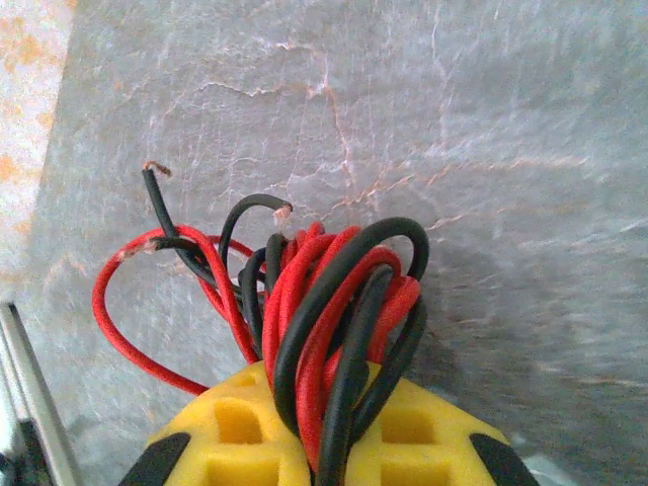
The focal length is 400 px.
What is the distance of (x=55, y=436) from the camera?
31.9 cm

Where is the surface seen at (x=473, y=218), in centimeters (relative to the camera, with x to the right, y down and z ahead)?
(4.1, -0.6, 11.3)

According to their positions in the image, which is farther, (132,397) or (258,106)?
(132,397)

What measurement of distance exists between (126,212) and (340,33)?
196 millimetres

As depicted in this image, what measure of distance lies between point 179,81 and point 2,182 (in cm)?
38.8

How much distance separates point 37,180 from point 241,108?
0.451m

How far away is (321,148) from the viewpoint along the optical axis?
0.155 meters

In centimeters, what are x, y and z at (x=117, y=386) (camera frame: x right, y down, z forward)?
(-13.7, 9.6, 25.6)

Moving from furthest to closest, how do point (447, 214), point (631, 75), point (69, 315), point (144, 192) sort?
point (69, 315) → point (144, 192) → point (447, 214) → point (631, 75)

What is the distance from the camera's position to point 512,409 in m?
0.101

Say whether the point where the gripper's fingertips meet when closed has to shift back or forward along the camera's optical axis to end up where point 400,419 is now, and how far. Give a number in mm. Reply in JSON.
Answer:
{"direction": "back", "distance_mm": 22}

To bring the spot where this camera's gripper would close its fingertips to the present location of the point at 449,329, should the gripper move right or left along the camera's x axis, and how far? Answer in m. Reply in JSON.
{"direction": "right", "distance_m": 0.035}

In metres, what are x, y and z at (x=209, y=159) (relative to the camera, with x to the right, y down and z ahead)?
(-0.063, -0.042, 0.208)

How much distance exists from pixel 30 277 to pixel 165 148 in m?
0.303

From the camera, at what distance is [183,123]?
0.230m

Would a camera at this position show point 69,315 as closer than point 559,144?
No

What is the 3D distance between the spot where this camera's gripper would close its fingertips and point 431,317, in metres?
0.041

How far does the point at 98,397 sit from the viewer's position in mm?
275

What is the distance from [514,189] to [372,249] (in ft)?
0.174

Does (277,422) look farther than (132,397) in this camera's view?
No

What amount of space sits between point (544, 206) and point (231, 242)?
0.380 ft

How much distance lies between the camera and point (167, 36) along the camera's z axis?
257 millimetres

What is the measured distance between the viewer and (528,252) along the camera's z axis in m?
0.102

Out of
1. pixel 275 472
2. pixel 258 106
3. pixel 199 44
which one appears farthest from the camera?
pixel 199 44

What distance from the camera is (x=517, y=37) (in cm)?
10.9

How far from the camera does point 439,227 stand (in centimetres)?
11.9

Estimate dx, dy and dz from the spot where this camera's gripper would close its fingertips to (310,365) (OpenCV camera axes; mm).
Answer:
(-3, -14, -28)
